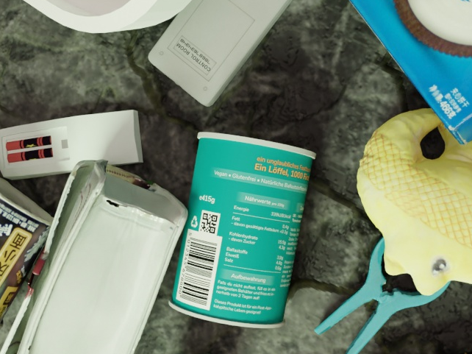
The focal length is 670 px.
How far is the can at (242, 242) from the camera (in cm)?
56.5
